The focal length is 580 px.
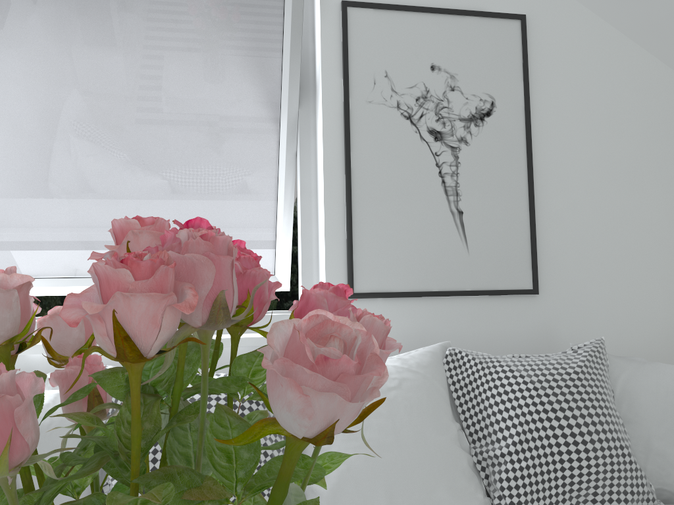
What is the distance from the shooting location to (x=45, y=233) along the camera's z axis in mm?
2259

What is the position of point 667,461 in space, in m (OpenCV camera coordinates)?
(0.92, 0.58, 1.63)

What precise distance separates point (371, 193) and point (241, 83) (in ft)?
2.08

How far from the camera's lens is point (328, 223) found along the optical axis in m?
2.04

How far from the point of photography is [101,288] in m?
0.31

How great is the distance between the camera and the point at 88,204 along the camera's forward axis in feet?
7.35

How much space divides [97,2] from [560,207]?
1801 mm

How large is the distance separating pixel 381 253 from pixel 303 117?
1.97 feet

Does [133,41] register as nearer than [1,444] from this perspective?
No

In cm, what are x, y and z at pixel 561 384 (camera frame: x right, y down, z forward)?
(62, 37, 161)

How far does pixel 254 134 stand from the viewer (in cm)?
224

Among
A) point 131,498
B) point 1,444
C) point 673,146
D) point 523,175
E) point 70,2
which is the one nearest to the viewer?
point 131,498

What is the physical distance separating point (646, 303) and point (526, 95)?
3.04 ft

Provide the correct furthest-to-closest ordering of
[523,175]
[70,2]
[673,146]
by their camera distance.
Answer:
[673,146] > [523,175] > [70,2]

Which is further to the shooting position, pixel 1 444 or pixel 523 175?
pixel 523 175

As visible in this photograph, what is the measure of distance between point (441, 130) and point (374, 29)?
44 cm

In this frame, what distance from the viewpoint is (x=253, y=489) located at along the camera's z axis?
13.6 inches

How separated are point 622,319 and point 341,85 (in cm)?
138

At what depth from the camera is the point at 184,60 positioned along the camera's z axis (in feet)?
6.82

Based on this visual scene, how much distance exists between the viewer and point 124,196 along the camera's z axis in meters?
2.25

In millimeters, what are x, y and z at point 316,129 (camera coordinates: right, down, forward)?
(-78, -462, 2199)

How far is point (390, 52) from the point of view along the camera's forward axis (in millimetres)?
2126

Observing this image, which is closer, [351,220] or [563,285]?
[351,220]
